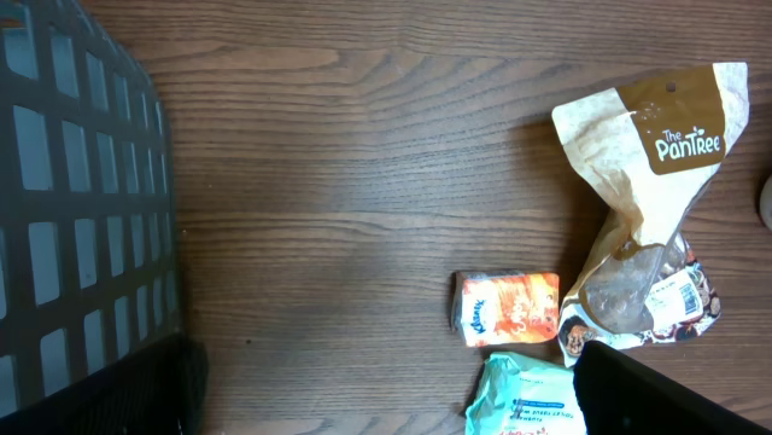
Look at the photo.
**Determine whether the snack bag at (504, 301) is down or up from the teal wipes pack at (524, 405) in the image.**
up

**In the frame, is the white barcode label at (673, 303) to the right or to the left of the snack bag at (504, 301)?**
right

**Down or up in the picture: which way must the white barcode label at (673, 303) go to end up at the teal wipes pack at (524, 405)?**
down

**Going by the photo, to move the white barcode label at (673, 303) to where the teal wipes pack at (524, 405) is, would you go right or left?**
left

